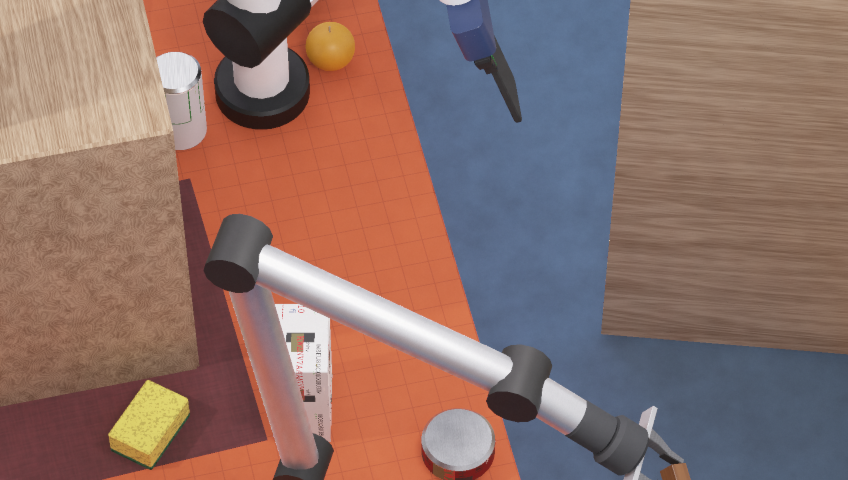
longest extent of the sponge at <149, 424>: 0.09 metres
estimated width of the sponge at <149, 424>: 0.06 metres
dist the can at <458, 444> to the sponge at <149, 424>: 0.36 metres
